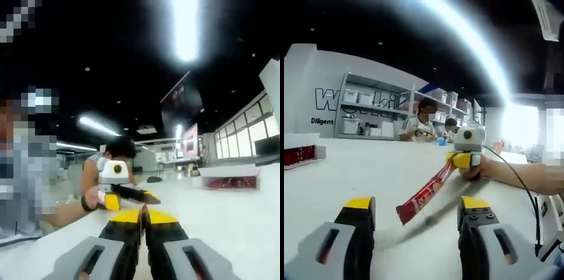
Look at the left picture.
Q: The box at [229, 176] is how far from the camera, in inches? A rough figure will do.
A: Roughly 14 inches.
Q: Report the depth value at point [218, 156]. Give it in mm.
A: The camera is 4591 millimetres from point [218, 156].
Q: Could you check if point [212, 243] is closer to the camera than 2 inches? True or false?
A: False.
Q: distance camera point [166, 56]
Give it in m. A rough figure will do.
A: Estimated at 1.74 metres.
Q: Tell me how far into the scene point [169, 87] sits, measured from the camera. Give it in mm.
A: It's about 2596 millimetres away.
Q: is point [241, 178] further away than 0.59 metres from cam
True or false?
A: False.
